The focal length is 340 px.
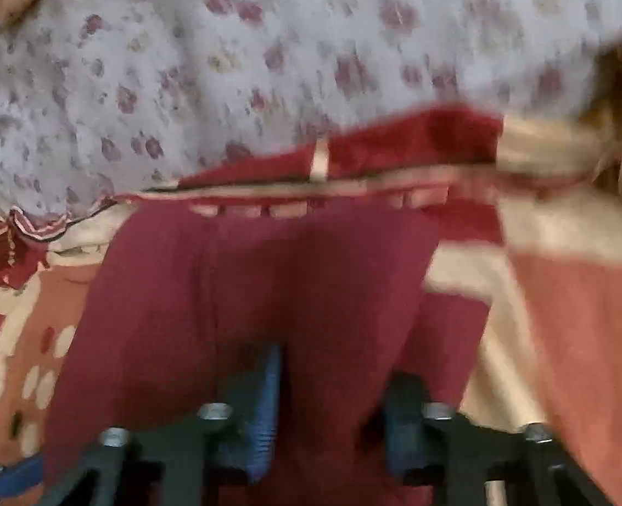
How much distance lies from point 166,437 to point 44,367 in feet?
0.930

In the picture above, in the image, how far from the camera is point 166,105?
26.5cm

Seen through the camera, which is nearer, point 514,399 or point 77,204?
point 514,399

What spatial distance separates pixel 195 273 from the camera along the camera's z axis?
0.162 meters

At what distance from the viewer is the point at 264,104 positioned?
244 millimetres

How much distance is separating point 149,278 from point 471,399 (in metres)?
0.171

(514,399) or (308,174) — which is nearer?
(514,399)

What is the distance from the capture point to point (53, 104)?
0.300 m

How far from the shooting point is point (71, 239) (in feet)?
1.100

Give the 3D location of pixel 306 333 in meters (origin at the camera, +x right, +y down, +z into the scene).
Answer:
(-0.002, 0.028, 0.116)

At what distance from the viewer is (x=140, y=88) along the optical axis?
26.3cm

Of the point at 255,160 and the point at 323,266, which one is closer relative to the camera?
the point at 323,266

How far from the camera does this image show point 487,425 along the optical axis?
0.122 meters

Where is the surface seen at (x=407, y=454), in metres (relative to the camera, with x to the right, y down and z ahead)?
(0.023, 0.048, 0.068)

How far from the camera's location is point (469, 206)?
0.207 metres

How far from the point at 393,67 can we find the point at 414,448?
0.228m

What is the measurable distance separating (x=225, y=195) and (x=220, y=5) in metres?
0.163

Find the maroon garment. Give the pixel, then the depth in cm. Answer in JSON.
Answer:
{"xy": [259, 289], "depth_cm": 14.0}
